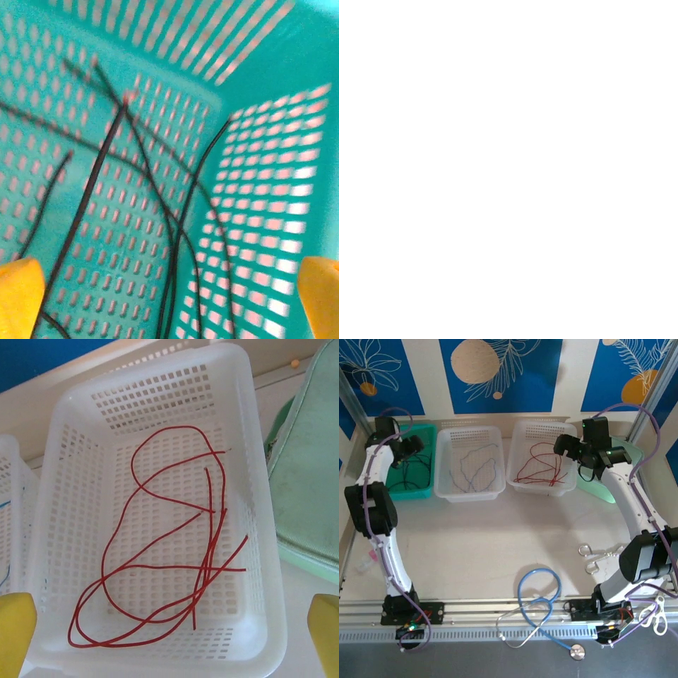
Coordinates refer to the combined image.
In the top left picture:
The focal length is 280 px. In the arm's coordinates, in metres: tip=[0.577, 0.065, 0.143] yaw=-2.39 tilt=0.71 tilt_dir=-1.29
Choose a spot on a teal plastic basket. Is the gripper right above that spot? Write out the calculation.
Teal plastic basket: pixel (292, 56)
Where the gripper would land: (113, 243)
Error right in the image ~ 0.101 m
Error up in the image ~ 0.121 m
Image right, in the arm's axes = (cos(yaw), sin(yaw)) = (cos(-2.39), sin(-2.39)) = (-0.731, -0.683)
Image up, in the arm's axes = (-sin(yaw), cos(yaw)) = (0.683, -0.731)
Move = error right * image right + error up * image up = 0.101 * (-0.731, -0.683) + 0.121 * (0.683, -0.731) = (0.009, -0.157) m
Goal = tip + move = (0.577, 0.065) + (0.009, -0.157) = (0.586, -0.092) m
Distance to move = sqrt(0.009**2 + (-0.157)**2) = 0.157 m
Lined up (within 0.02 m)? 0.157 >= 0.02, so no
